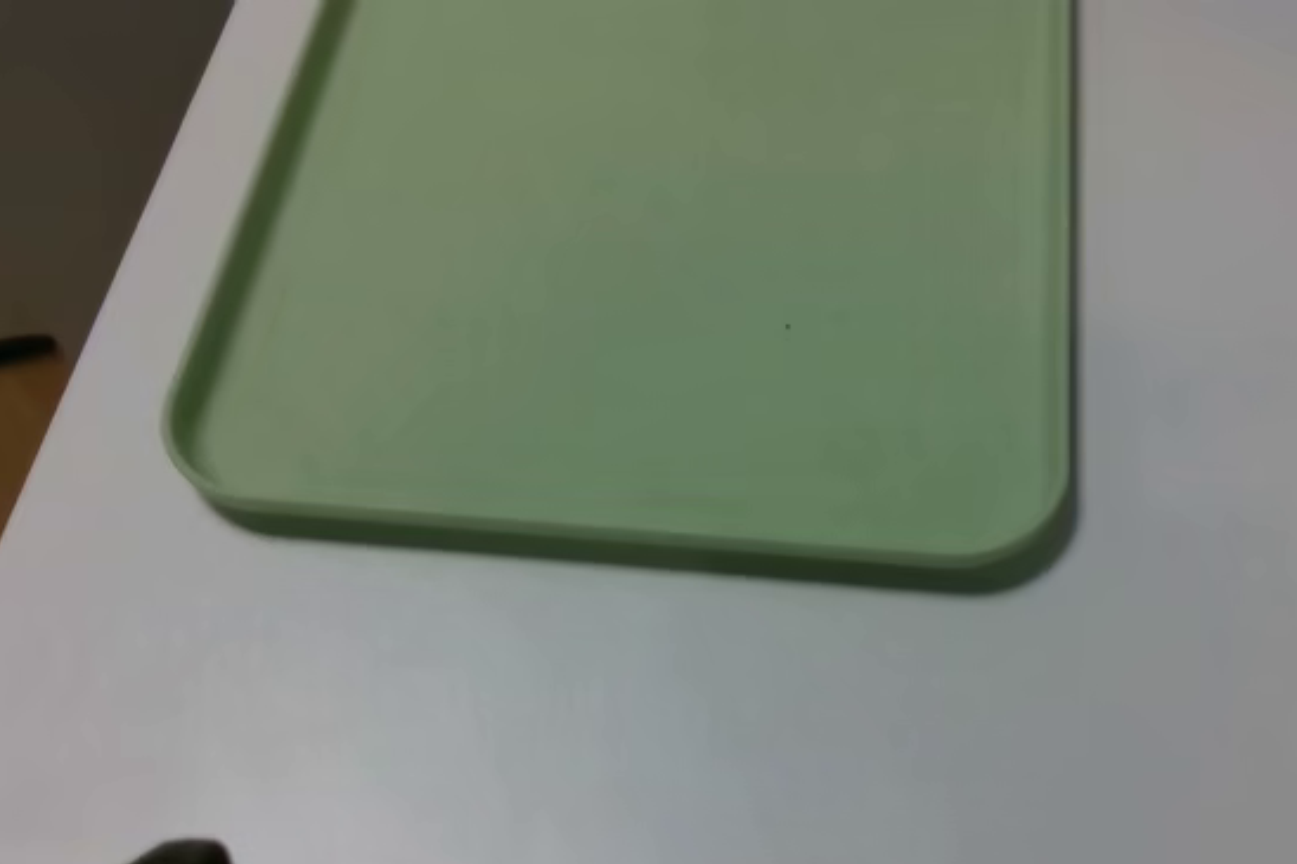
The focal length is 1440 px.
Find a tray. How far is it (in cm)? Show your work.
Position in the image: (659, 282)
Endpoints: (211, 293), (1070, 293)
Apparent span = 1070 − 211 = 859 px
Physical span ≈ 26.4 cm
Depth = focal length × physical span ÷ apparent span = 1440 × 26.4 ÷ 859 = 44.3 cm
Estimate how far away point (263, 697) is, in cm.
38.3
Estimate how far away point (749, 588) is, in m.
0.393
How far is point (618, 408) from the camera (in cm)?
42.5
